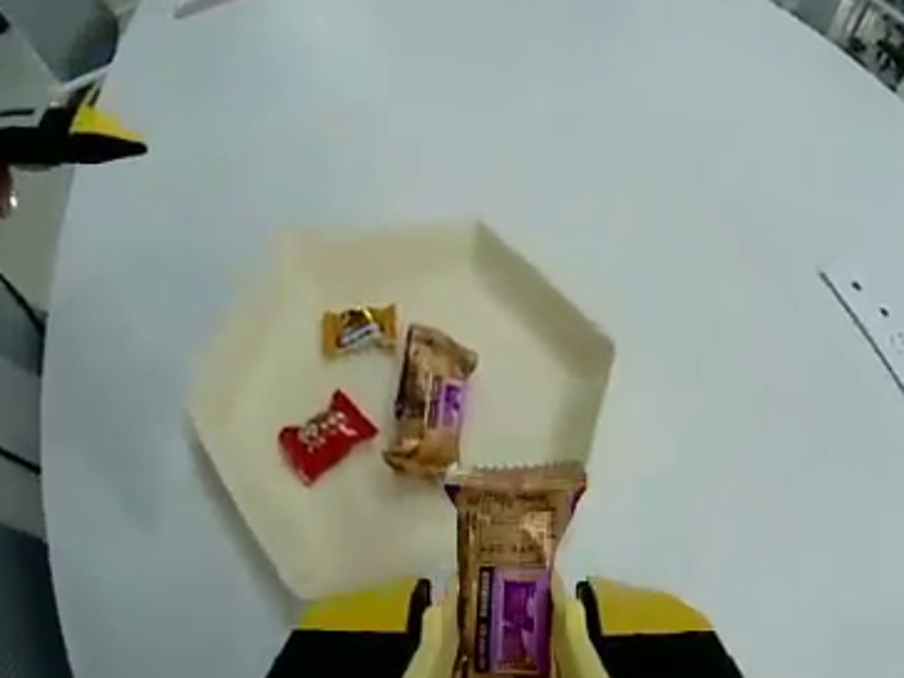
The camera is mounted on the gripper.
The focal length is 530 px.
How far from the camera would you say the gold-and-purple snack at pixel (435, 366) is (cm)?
25.8 centimeters.
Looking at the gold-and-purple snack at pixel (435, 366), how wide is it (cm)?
3.1 centimeters.
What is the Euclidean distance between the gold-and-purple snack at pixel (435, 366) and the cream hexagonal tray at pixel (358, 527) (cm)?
8.8 centimeters.
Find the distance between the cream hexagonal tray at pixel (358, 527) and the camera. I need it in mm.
235 millimeters.
